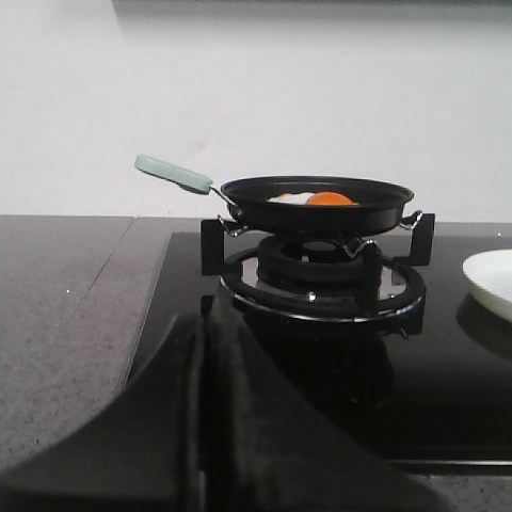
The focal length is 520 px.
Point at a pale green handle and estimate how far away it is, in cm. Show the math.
Pixel: (194, 181)
Endpoints: (136, 161), (210, 188)
Apparent span = √((210 - 136)² + (188 - 161)²) = 79 px
True span ≈ 6.2 cm
Depth = focal length · true span / apparent span = 520 · 6.2 / 79 = 40.8 cm
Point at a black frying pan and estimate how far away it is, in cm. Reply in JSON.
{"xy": [377, 212], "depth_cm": 38.7}
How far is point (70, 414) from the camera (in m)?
0.290
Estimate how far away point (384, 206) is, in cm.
38.7
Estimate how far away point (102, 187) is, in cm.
73.0
